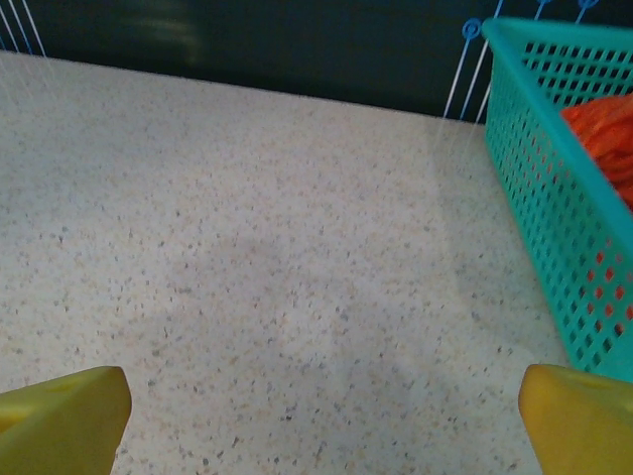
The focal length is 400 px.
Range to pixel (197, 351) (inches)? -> 9 inches.
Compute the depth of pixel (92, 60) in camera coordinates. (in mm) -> 488 millimetres.
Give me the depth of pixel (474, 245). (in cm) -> 30 centimetres.
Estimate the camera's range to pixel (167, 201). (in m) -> 0.31 metres.
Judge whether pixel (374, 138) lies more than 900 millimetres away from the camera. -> No.
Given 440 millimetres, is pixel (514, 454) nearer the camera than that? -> Yes.
